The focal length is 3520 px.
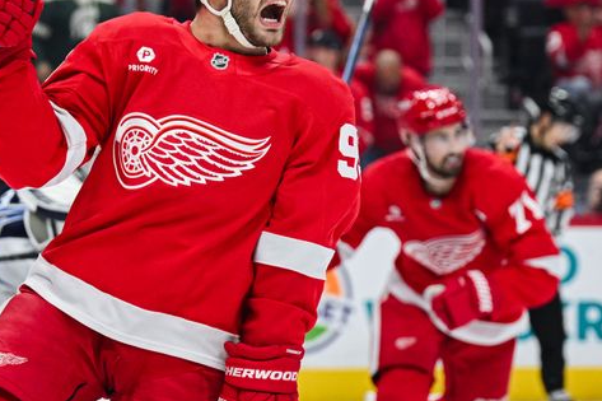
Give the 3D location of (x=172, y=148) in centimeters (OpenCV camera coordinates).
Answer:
(-20, -8, 551)

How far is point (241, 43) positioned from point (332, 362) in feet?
29.9

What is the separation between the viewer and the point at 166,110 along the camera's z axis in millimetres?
5548

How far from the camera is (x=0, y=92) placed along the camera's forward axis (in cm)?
512

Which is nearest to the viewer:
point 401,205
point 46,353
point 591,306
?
point 46,353

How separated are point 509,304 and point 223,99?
4.17 m

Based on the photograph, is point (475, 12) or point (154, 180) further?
point (475, 12)

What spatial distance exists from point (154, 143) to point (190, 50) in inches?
8.2

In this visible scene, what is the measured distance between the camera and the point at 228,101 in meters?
5.57

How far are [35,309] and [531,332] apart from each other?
9.53m

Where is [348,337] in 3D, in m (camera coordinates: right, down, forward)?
(0.20, 0.58, 14.79)

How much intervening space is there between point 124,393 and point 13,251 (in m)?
1.94

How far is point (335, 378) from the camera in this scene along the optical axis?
48.4 ft

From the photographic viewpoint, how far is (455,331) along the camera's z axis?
9.81m

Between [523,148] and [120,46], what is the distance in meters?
8.62

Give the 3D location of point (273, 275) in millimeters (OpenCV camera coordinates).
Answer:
(-44, 119, 5556)

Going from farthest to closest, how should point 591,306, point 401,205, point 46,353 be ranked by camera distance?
point 591,306 → point 401,205 → point 46,353

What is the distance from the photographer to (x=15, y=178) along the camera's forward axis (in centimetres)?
536

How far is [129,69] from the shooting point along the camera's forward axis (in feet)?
18.4

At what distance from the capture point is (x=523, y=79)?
1551 cm

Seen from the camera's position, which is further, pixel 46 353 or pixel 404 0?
pixel 404 0

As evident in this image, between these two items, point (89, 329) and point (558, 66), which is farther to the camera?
point (558, 66)

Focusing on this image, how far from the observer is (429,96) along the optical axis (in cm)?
966
